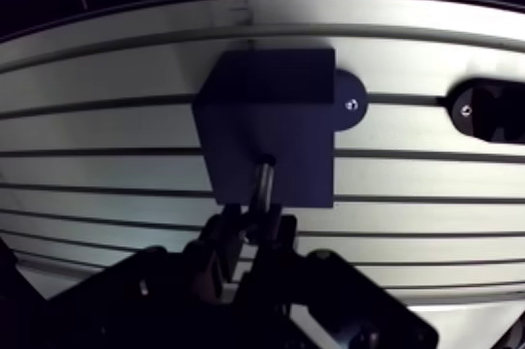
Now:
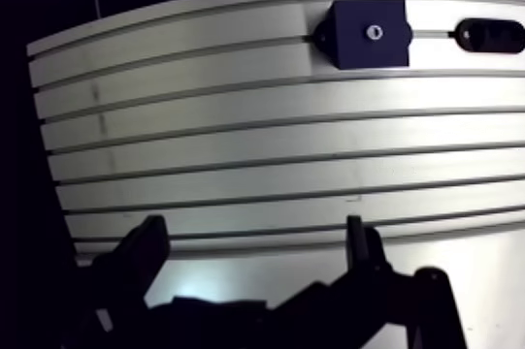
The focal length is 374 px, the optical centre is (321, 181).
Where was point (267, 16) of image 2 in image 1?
[129, 65]
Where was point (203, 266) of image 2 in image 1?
hidden
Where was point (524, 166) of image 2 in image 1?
[506, 253]
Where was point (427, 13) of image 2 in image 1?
[402, 66]
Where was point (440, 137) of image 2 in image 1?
[394, 225]
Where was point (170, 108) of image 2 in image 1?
[51, 165]
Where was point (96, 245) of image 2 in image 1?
[29, 257]
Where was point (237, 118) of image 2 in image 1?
[124, 184]
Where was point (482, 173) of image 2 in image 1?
[447, 258]
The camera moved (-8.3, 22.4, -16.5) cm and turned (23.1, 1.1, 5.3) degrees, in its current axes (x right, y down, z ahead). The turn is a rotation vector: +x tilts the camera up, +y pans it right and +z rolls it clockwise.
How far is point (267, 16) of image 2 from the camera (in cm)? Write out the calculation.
In image 1: (129, 65)
Lens distortion: too large to triangulate
Depth by eye ≈ 41.0 cm
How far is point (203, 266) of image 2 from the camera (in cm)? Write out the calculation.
In image 1: hidden, so can't triangulate
Depth by eye ≈ 51.2 cm
